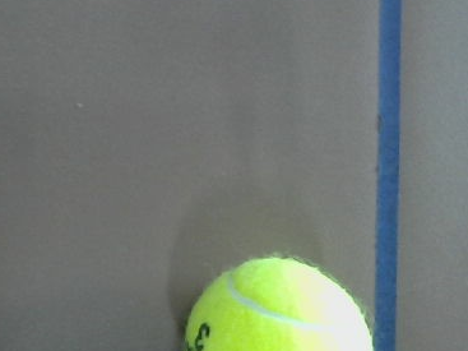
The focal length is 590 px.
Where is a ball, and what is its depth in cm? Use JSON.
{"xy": [279, 349], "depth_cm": 19.1}
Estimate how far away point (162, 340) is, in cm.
24.8
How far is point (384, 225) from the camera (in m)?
0.26
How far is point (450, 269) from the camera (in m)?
0.27
